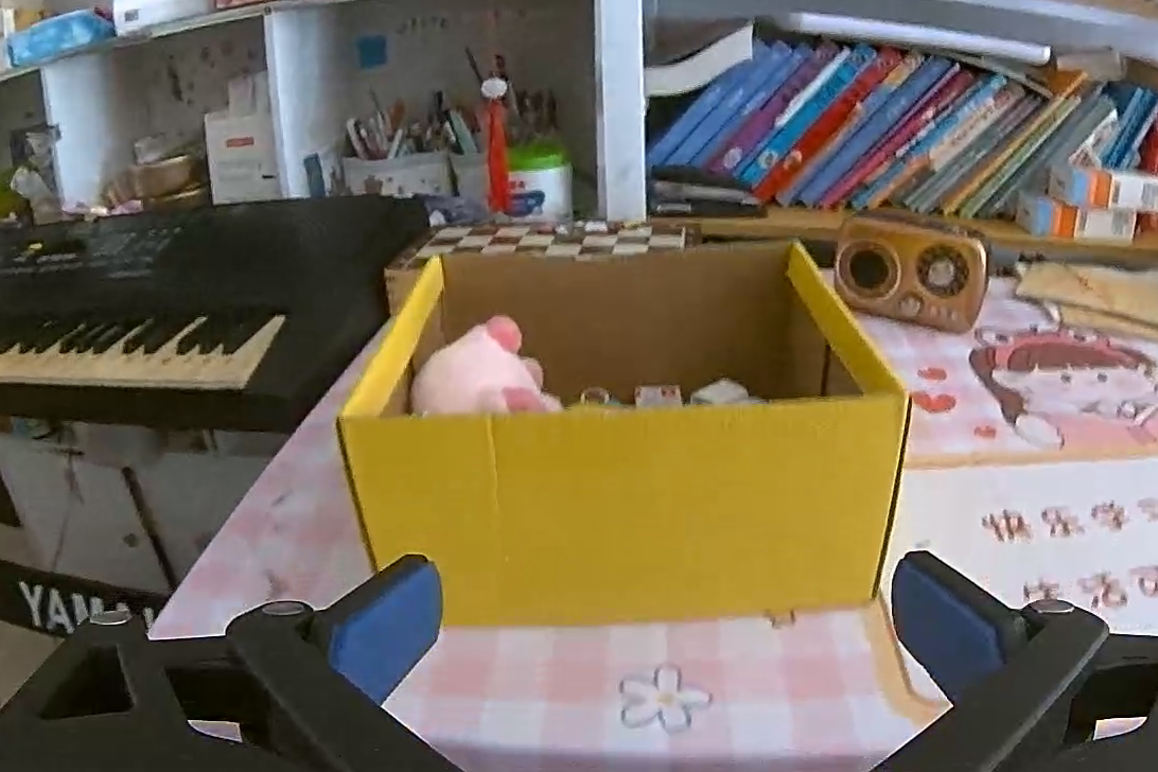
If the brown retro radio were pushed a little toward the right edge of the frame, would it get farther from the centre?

Yes

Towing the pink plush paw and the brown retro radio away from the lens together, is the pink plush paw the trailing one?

Yes

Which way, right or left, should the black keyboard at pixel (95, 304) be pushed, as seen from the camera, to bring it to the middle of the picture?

Right

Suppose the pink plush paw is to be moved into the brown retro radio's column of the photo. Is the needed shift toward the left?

No

